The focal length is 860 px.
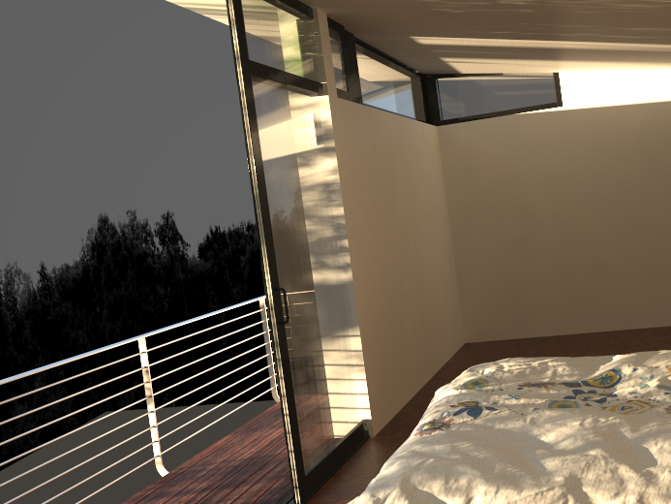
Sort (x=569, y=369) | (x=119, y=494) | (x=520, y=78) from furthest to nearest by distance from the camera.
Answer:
(x=119, y=494), (x=520, y=78), (x=569, y=369)

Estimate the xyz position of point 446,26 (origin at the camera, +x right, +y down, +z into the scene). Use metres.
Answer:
(0.70, -1.41, 5.31)

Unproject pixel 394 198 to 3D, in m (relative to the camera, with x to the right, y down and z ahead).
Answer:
(0.42, -0.38, 5.98)

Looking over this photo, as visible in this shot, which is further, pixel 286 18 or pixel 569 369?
pixel 286 18

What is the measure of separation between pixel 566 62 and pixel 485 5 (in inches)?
93.0

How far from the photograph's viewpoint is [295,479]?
12.9ft

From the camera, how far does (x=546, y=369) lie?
3.27m

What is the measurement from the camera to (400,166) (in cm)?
624

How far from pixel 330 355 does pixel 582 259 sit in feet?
11.8

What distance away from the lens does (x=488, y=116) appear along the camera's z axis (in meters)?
7.58

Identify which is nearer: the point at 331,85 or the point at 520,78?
the point at 331,85

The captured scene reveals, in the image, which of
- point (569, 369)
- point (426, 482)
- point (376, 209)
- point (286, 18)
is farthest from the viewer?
point (376, 209)

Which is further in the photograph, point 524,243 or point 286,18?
point 524,243

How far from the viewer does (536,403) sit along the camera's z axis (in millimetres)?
2780

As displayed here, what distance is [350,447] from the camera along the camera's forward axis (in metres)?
4.62

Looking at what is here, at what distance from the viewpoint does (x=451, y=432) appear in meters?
2.57

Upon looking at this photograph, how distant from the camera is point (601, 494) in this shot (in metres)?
2.02

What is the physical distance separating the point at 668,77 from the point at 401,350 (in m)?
3.41

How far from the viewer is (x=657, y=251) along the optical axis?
7.14m

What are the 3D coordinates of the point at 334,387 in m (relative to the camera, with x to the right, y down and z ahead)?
(0.00, 0.71, 4.51)

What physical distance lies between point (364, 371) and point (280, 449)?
65cm

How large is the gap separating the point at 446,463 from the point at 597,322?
216 inches

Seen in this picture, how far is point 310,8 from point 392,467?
3.18 meters
